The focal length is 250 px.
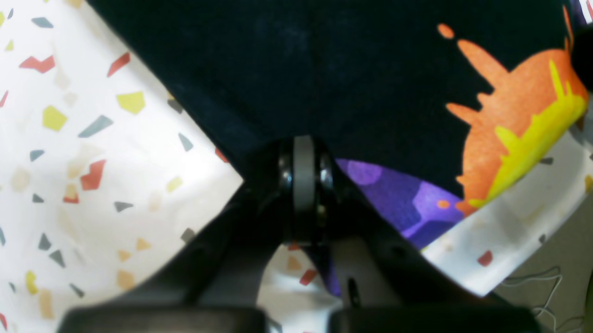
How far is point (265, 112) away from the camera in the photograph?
126 mm

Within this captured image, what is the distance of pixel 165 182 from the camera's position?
0.127m

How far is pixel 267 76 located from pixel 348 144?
5.3cm

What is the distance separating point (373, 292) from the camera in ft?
0.210

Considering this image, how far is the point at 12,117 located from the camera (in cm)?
11.9

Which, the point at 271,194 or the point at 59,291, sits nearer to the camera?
the point at 271,194

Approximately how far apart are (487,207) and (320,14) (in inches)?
5.28

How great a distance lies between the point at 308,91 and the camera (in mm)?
125

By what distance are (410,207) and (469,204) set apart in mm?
32

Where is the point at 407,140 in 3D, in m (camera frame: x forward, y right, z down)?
(0.128, 0.054, -0.015)

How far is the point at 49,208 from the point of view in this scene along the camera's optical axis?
0.124 metres

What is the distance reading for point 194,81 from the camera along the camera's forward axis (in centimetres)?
12.3

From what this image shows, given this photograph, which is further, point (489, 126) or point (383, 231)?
point (489, 126)

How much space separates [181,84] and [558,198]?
0.682ft

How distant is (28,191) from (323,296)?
0.517 ft

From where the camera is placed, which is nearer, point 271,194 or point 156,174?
point 271,194

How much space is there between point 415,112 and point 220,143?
0.099m

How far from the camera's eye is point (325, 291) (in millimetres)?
131

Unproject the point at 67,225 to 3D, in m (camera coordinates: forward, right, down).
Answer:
(0.126, -0.118, 0.029)

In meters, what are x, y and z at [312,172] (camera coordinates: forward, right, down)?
(0.097, 0.004, 0.001)

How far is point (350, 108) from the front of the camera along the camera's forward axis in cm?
12.7
